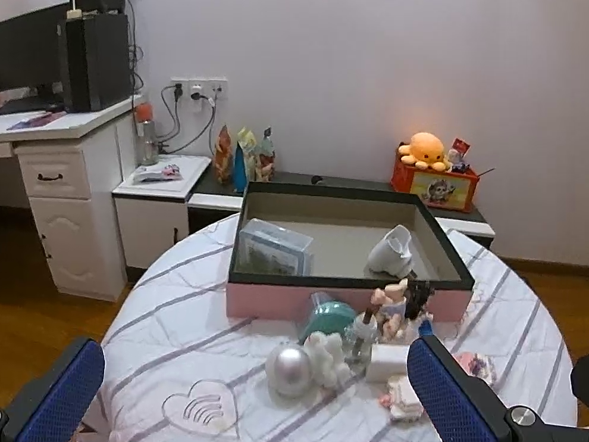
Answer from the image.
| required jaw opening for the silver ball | 4.0 centimetres |
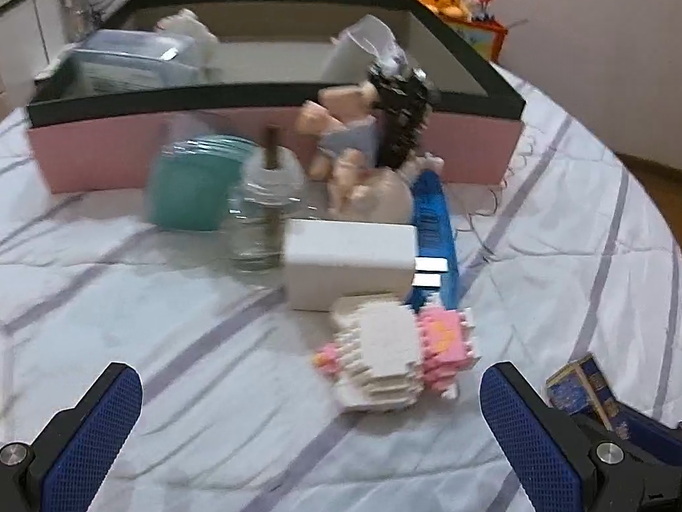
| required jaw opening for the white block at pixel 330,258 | 2.8 centimetres |
